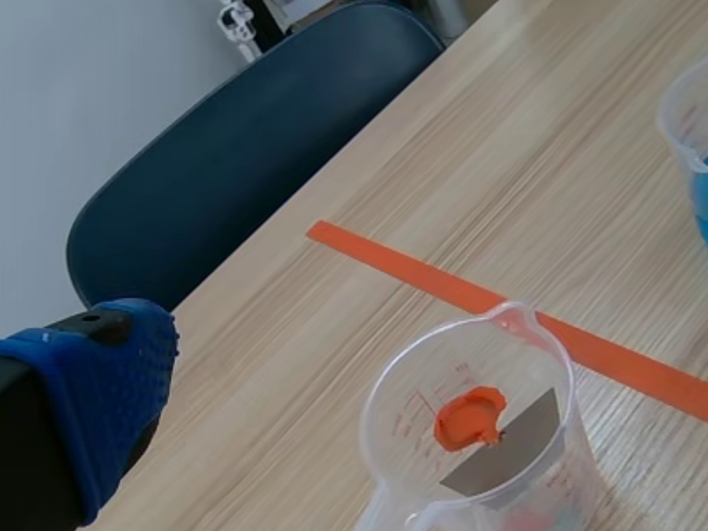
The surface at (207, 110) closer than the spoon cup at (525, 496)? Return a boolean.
false
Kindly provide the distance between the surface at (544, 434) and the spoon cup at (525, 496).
Approximately 1.3 inches.
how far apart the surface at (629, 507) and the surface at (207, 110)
They're about 21.8 inches apart.
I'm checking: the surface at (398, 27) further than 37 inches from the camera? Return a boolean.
false
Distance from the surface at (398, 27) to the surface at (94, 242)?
About 14.2 inches apart.
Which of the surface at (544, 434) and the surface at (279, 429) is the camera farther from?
It's the surface at (279, 429).
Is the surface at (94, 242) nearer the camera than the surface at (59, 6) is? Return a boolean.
true
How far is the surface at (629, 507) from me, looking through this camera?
11.7 inches or so.
